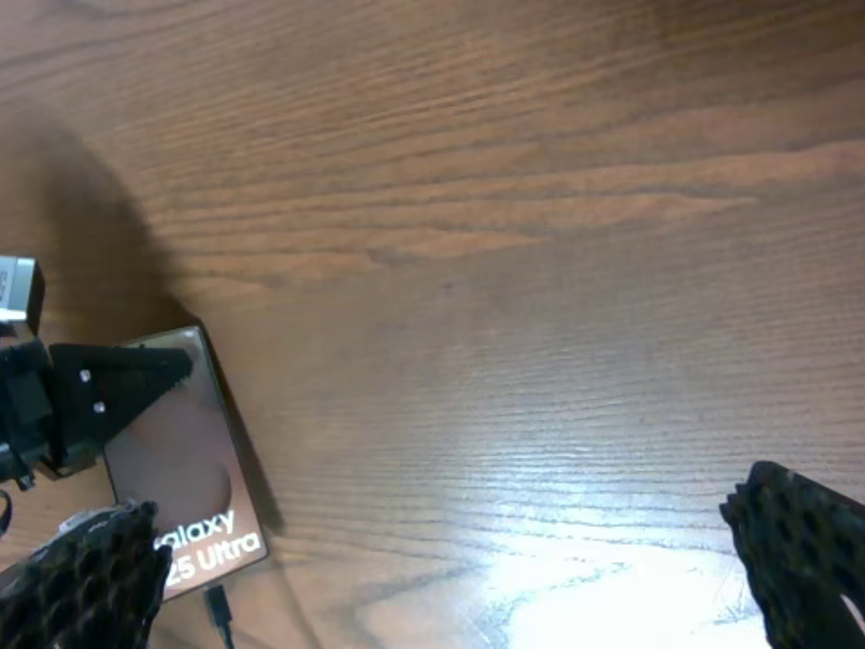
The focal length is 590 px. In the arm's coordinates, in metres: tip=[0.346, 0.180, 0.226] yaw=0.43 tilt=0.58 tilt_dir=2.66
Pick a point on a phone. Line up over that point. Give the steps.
Phone: at (170, 457)
Spot straight below the gripper: (589, 394)
Offset right in the picture ≈ -0.262 m
Offset up in the picture ≈ -0.050 m
Picture right, in the arm's axes = (cos(yaw), sin(yaw)) = (cos(0.43), sin(0.43)) = (0.909, 0.417)
Picture up, in the arm's axes = (-sin(yaw), cos(yaw)) = (-0.417, 0.909)
Move = offset right × picture right + offset up × picture up = -0.262 × (0.909, 0.417) + (-0.050) × (-0.417, 0.909) = (-0.217, -0.155) m
Goal = tip + move = (0.346, 0.180) + (-0.217, -0.155) = (0.129, 0.025) m
Distance to move = √((-0.217)² + (-0.155)²) = 0.267 m
Lined up already (within 0.02 m)? 0.267 ≥ 0.02, so no
